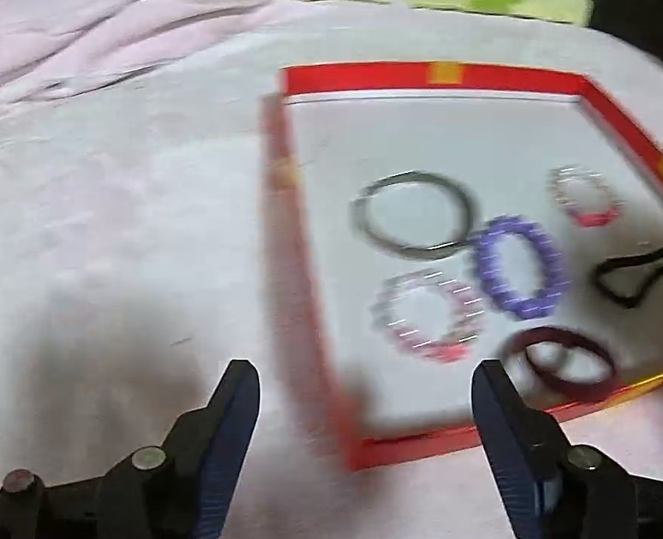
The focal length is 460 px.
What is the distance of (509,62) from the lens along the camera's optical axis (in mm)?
417

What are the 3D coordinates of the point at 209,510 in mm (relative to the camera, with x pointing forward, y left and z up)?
(75, 23, -44)

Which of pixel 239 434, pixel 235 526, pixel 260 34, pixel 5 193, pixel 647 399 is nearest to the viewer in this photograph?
pixel 239 434

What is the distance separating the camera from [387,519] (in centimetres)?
15.0

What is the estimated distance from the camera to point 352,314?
20.1 centimetres

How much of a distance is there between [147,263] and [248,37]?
0.33m

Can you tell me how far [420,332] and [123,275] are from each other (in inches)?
5.87

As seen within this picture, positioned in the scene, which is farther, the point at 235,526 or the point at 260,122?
the point at 260,122

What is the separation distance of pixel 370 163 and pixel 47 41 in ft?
1.22

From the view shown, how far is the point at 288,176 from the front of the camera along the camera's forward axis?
26.7cm

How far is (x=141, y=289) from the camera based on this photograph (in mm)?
214

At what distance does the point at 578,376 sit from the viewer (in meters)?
0.18

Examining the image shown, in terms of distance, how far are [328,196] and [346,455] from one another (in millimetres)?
145

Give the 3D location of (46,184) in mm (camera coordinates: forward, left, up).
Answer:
(264, 193, 55)

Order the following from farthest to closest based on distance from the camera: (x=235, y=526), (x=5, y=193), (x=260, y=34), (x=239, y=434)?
(x=260, y=34) > (x=5, y=193) > (x=235, y=526) > (x=239, y=434)

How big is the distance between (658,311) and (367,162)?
192 millimetres

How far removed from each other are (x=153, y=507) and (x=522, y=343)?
17.0 cm

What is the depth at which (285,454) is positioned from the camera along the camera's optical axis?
0.17 metres

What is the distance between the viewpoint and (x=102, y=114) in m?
0.33

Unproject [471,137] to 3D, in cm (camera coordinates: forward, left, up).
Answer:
(29.5, -9.6, 9.0)

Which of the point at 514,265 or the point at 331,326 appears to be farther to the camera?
the point at 514,265

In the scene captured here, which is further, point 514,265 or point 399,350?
point 514,265

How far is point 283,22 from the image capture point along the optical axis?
1.552 feet
